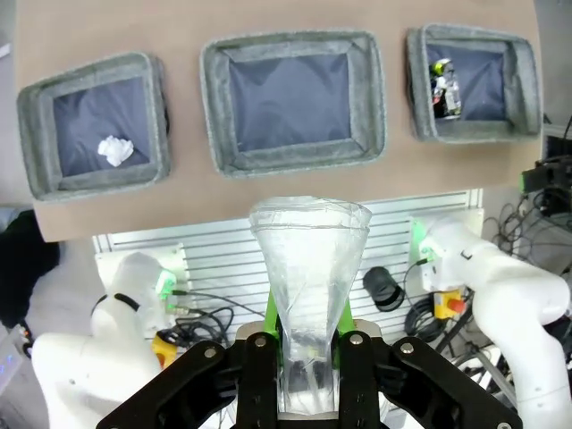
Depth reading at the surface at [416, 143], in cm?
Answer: 59.8 cm
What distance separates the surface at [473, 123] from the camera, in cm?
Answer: 58.6 cm
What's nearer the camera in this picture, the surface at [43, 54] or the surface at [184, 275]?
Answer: The surface at [43, 54]
